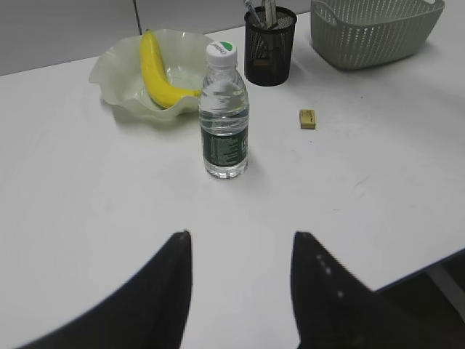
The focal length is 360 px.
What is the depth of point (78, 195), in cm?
44.1
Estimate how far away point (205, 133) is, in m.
0.405
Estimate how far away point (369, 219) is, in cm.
41.4
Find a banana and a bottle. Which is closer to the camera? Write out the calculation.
Banana: at (165, 94), depth ~ 53.0 cm
Bottle: at (223, 105), depth ~ 37.0 cm
Depths: 37.0 < 53.0
Closer: bottle
